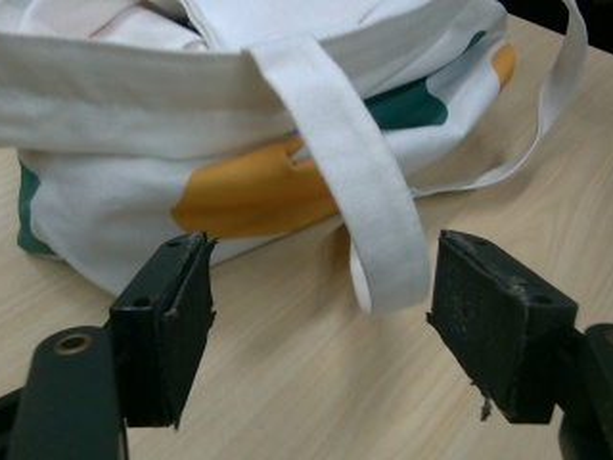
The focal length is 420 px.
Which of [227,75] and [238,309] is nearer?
[227,75]

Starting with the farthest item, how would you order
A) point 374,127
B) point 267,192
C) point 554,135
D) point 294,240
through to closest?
point 554,135
point 294,240
point 267,192
point 374,127

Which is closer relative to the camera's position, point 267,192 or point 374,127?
point 374,127

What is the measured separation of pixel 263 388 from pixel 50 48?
15.4 centimetres

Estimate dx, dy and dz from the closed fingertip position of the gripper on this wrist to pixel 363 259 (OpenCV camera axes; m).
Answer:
(0.013, 0.002, 0.022)

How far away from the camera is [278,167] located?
0.17 m

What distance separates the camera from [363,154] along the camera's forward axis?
131mm

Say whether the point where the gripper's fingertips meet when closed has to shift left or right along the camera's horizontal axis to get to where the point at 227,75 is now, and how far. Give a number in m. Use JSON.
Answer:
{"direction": "left", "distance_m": 0.034}

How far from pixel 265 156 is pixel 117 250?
7.7cm

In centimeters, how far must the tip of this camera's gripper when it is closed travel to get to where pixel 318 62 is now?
6.7

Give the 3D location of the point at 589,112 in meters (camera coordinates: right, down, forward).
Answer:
(0.254, -0.106, 0.382)

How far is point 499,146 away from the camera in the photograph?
1.076 ft

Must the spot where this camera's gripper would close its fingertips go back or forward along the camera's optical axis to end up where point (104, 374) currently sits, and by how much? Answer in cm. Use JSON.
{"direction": "back", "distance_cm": 5.5}

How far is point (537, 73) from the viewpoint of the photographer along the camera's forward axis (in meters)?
0.42

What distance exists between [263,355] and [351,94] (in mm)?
123

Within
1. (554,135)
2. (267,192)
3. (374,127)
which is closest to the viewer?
(374,127)

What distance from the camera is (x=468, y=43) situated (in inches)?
9.68

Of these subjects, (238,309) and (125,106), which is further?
(238,309)

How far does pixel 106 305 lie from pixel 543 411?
0.19m

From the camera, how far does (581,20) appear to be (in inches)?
10.22

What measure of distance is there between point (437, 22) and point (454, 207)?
115 millimetres

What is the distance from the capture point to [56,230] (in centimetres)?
17.2

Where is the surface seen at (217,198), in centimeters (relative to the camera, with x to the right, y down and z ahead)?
(-3.7, -1.3, 17.2)

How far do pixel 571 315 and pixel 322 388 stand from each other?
13.6cm

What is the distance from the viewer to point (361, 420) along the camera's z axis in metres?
0.18

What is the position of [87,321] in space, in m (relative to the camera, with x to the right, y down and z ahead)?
(-0.103, 0.043, 0.191)

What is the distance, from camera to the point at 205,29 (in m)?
0.21
